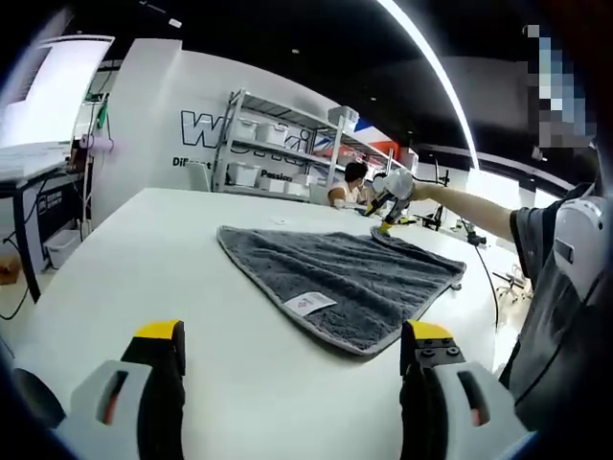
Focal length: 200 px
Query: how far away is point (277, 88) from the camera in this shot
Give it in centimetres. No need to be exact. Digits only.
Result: 248
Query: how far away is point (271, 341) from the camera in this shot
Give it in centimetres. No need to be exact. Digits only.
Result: 14
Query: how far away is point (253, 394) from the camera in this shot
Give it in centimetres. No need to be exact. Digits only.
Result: 9
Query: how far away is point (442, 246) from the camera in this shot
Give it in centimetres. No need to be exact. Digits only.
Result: 83
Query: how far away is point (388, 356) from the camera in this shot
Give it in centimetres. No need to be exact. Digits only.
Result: 14
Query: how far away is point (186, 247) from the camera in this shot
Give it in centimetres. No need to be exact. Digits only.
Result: 28
